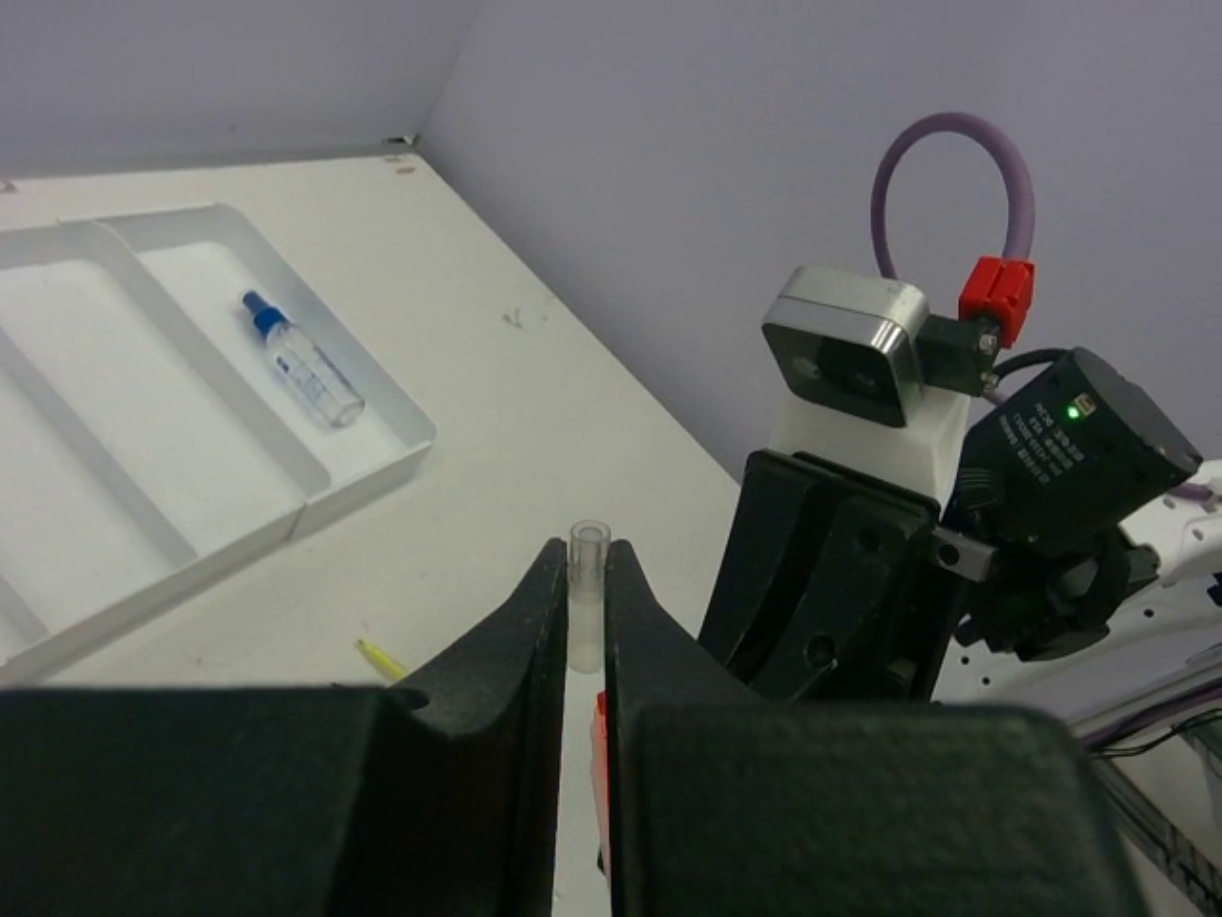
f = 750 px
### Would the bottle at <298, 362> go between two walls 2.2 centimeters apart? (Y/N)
N

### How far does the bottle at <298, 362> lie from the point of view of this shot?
approximately 56.5 centimeters

